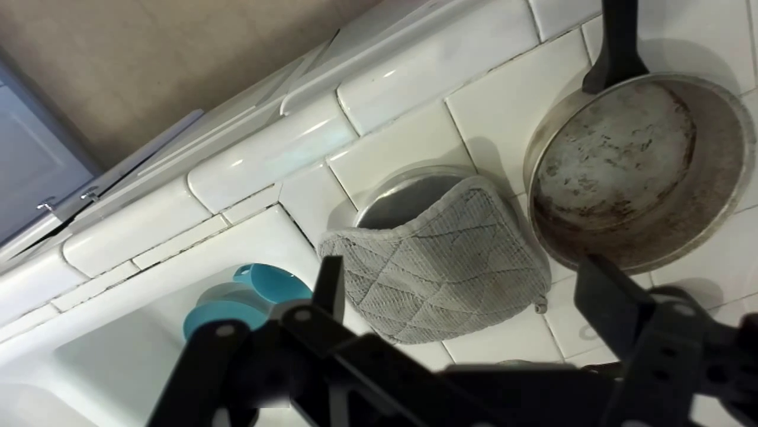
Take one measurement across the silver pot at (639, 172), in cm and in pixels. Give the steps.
True span ≈ 15.5 cm
Edge pixels: (552, 108), (737, 203)
Apparent span = sqrt((737 - 552)^2 + (203 - 108)^2) = 208 px
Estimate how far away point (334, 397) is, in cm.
9.7
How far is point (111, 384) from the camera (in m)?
0.568
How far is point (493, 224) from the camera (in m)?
0.352
